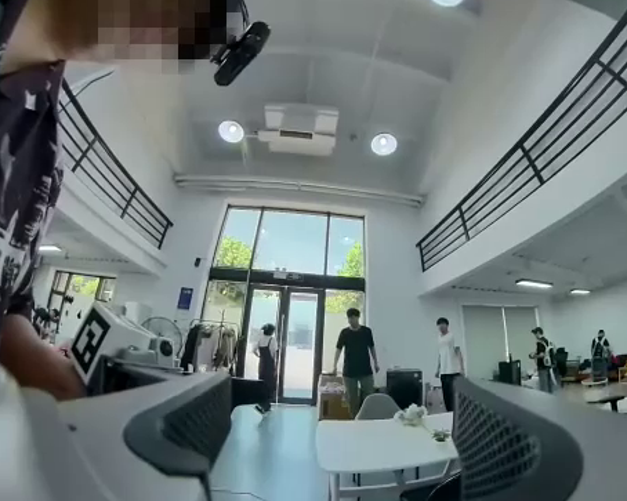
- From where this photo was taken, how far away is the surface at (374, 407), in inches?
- Approximately 58.9 in
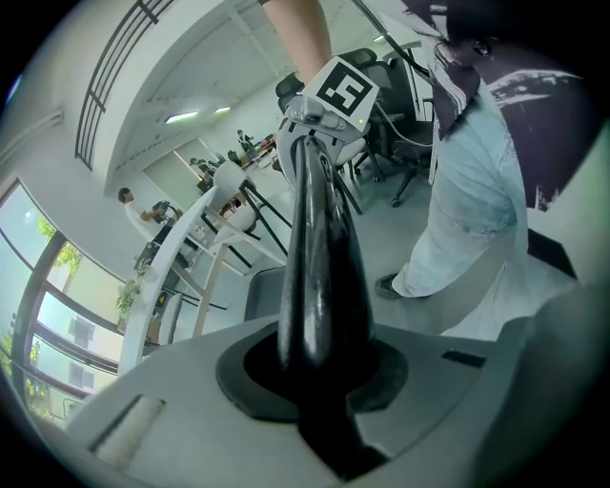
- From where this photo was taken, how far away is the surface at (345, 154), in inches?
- Approximately 34.5 in
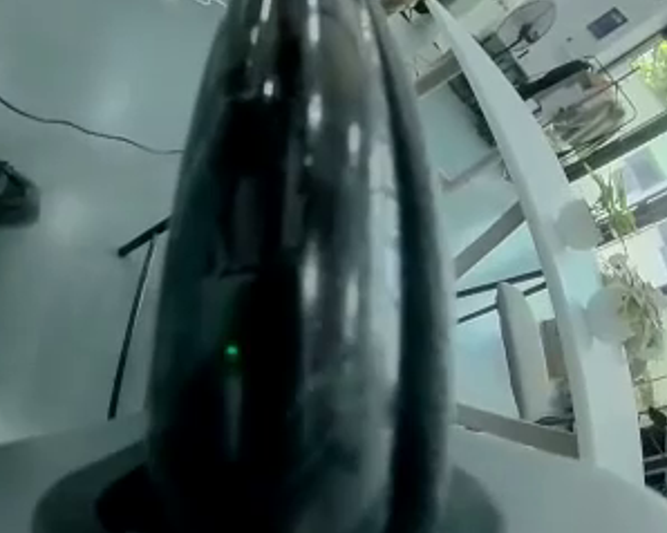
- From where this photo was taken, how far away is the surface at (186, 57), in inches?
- Approximately 42.3 in
